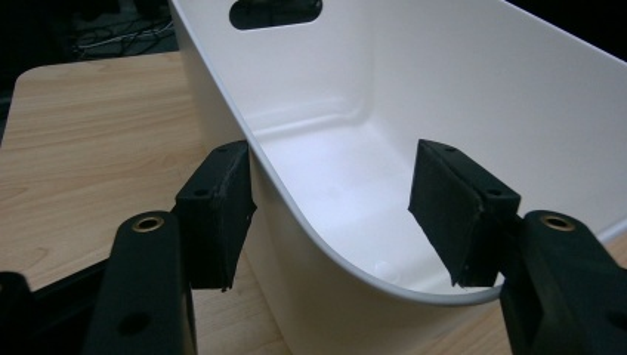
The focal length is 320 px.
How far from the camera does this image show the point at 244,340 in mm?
190

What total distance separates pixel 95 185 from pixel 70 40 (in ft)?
4.935

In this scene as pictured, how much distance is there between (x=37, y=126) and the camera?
27.8cm

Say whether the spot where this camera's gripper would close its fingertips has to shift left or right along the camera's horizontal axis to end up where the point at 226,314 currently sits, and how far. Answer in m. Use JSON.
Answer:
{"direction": "left", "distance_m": 0.063}

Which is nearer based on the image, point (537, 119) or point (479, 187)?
point (479, 187)

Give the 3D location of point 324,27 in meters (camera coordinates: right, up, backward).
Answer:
(0.012, 0.138, -0.295)

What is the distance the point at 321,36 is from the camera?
0.978ft

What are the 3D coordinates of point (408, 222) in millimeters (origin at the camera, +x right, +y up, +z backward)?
(77, -37, -256)

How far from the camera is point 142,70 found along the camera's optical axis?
0.354 meters

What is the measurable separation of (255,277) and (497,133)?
0.654 feet

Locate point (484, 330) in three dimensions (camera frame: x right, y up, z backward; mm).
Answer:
(114, -101, -210)

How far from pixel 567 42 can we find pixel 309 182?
0.194 meters

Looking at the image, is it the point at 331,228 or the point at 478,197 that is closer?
the point at 478,197

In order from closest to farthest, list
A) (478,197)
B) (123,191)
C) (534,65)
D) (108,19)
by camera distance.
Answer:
(478,197)
(534,65)
(123,191)
(108,19)

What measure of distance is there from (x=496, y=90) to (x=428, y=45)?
0.230 ft

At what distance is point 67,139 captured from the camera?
0.272 metres

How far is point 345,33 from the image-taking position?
302mm

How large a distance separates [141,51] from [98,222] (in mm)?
1554

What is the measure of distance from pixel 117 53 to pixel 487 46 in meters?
1.642

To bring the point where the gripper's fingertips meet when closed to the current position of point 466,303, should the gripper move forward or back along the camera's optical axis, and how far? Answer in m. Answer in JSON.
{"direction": "back", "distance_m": 0.037}

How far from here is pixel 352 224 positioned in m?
0.251

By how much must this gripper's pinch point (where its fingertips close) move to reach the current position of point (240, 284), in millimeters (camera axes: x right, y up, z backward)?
(-58, -64, -98)

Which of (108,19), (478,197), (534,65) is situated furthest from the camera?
(108,19)

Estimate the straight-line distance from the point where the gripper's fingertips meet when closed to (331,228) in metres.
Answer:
0.138

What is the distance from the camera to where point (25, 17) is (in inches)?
41.23

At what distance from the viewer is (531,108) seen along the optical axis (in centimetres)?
21.0
